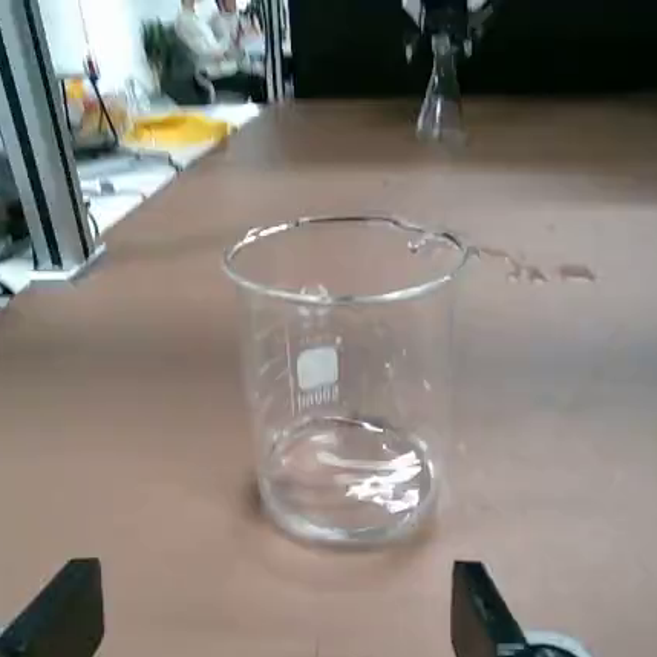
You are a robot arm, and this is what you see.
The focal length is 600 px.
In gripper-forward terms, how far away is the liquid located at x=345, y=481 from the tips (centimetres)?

13.0 centimetres

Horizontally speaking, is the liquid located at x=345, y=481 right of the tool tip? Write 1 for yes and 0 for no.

1

